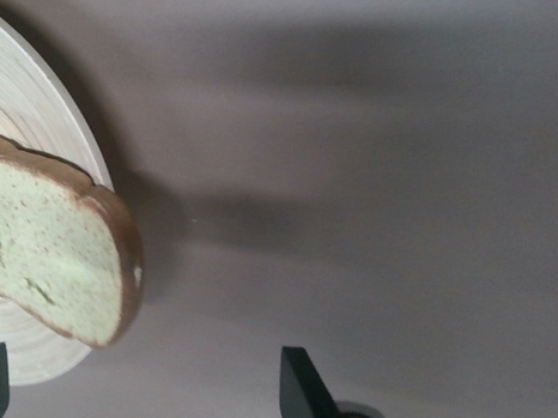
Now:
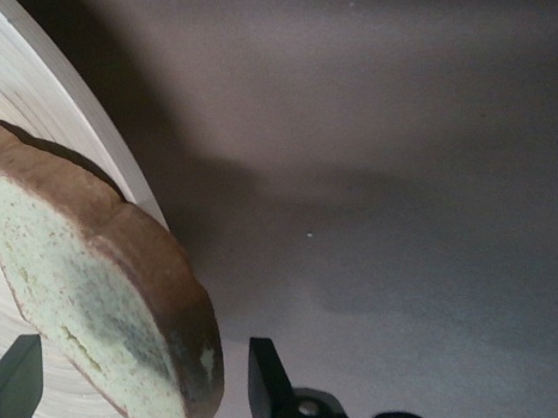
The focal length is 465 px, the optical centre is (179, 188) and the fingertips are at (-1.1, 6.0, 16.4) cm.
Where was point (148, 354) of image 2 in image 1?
[102, 271]
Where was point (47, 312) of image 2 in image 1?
[15, 268]
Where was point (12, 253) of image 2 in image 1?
out of view
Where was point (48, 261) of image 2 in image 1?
[34, 224]
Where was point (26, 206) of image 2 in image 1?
[29, 185]
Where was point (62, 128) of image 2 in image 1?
[54, 141]
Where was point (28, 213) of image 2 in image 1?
[28, 190]
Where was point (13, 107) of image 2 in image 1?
[14, 126]
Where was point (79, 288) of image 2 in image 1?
[58, 237]
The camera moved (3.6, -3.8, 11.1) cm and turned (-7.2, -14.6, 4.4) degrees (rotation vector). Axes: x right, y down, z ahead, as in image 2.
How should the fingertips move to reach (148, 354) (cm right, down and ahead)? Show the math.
Match in image 1: (102, 271)
Lens distortion: small
With the camera's turn undone = (102, 271) rotated by (7.2, 14.6, -4.4) degrees = (226, 212)
Parallax in y = 212 - 354 = -142 px
Pixels from centre = 212 - 188 = 24 px
Depth = (focal length × move down - pixels from centre × move ahead) / parallax = (465 × (-3.8) - 24 × 11.1) / (-142) = (-1767 - 266.4) / (-142) = -2033.4 / (-142) = 14.3 cm
Right of the camera = (x - centre x) × depth / focal length = (148 - 179) × 14.3 / 465 = -1.0 cm
Down from the camera = (y - centre y) × depth / focal length = (354 - 188) × 14.3 / 465 = 5.1 cm
From the fingertips = (right, down, depth) - fingertips = (-1.0, 5.1, 14.3) - (-1.1, 6.0, 16.4) = (0.1, -0.9, -2.1) cm
Would closing now pinch that exact spot? maybe
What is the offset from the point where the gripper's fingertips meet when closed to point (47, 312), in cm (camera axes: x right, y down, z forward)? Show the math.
Match in image 1: (15, 268)
Lens distortion: small
With the camera's turn undone = (15, 268) rotated by (7.2, 14.6, -4.4) degrees = (145, 213)
Parallax in y = 213 - 312 = -99 px
Pixels from centre = 213 - 188 = 25 px
Depth = (focal length × move down - pixels from centre × move ahead) / parallax = (465 × (-3.8) - 25 × 11.1) / (-99) = (-1767 - 277.5) / (-99) = -2044.5 / (-99) = 20.7 cm
Right of the camera = (x - centre x) × depth / focal length = (47 - 179) × 20.7 / 465 = -5.9 cm
Down from the camera = (y - centre y) × depth / focal length = (312 - 188) × 20.7 / 465 = 5.5 cm
From the fingertips = (right, down, depth) - fingertips = (-5.9, 5.5, 20.7) - (-1.1, 6.0, 16.4) = (-4.8, -0.5, 4.3) cm
Would closing now pinch that exact spot? no
